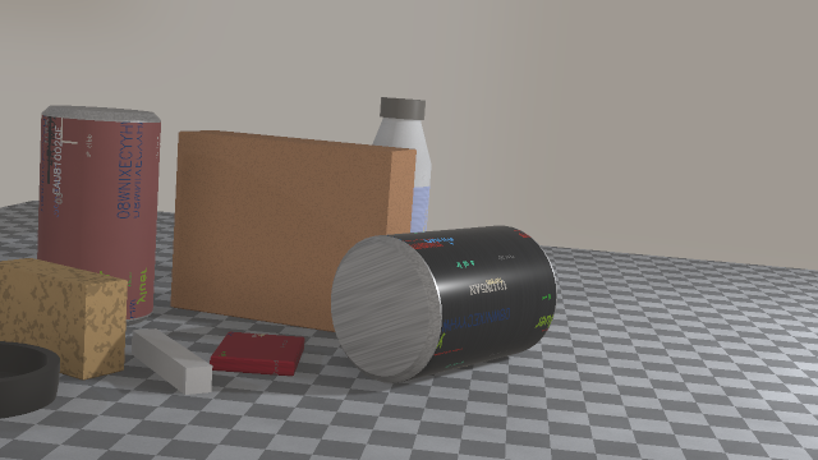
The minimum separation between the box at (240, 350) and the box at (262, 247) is 48 mm.
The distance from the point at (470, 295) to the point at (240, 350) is 122 mm.
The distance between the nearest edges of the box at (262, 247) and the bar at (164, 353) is 97 mm.
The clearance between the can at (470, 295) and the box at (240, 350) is 21 mm.
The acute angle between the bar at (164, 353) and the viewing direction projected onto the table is 34°.
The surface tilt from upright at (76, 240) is 0°.
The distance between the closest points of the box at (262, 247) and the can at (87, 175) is 20 mm.
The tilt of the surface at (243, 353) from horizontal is 2°.
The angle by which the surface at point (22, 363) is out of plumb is 3°.
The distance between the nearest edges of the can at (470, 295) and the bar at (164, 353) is 75 mm.
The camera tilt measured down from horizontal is 8°.
